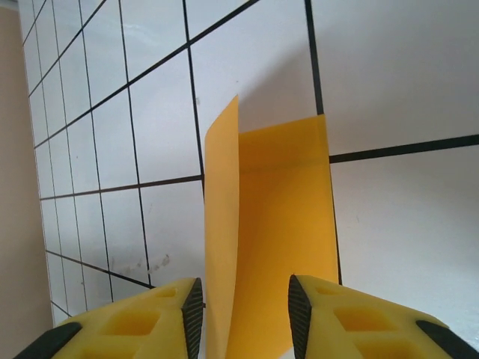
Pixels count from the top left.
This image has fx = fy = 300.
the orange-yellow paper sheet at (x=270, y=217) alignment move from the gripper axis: 1.6 cm to the right; 2.5 cm down
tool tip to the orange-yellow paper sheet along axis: 8.2 cm
